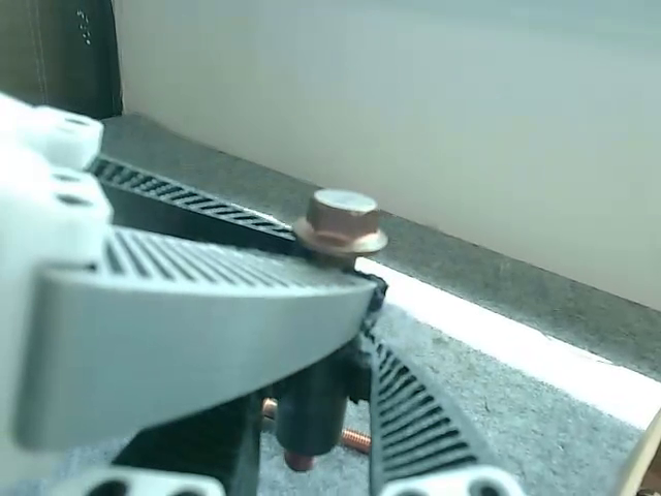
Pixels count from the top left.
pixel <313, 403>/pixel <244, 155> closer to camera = pixel <313, 403>
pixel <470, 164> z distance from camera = 47.8 centimetres
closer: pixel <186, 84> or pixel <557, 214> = pixel <557, 214>
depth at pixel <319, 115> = 55.3 centimetres
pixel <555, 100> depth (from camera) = 41.9 centimetres
